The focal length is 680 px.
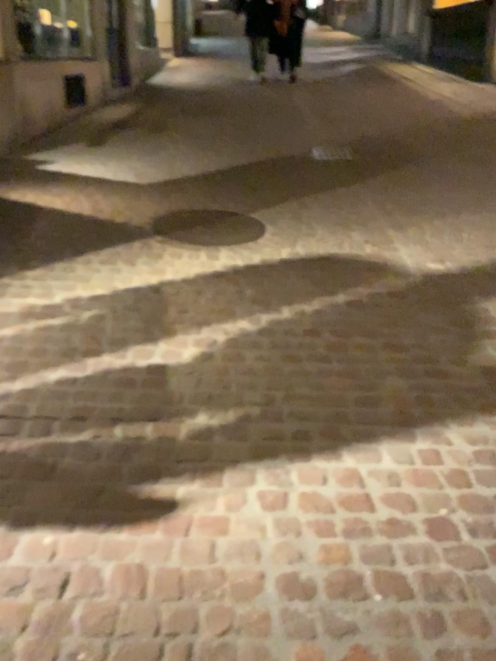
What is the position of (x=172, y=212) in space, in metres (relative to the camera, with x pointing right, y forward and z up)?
(-0.48, 4.30, 0.75)

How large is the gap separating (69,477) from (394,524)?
94 cm

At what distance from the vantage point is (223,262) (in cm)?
362

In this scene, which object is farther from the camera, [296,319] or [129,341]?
[296,319]

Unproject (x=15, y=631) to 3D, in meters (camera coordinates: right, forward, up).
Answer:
(-0.52, 1.51, -0.68)

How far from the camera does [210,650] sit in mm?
1495

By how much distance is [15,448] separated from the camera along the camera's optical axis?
6.91 feet

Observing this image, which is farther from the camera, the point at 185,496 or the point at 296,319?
the point at 296,319

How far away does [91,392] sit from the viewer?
242 centimetres

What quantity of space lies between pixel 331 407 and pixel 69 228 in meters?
2.37

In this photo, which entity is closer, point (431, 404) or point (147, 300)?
point (431, 404)

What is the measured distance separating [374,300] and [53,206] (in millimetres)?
2206

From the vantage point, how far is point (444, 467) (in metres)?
2.11

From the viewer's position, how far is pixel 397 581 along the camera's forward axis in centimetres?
169

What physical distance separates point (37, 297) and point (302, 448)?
157 cm

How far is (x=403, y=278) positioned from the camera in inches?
138

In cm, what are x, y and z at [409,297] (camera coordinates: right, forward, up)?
(78, 328, 16)

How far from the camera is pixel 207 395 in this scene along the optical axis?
2.43m

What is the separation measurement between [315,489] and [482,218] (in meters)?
2.90

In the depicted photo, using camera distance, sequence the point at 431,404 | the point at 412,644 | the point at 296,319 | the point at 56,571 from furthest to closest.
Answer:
the point at 296,319
the point at 431,404
the point at 56,571
the point at 412,644

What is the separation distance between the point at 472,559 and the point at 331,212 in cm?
296

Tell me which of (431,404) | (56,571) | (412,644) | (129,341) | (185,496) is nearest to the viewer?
(412,644)

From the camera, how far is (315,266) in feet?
11.9
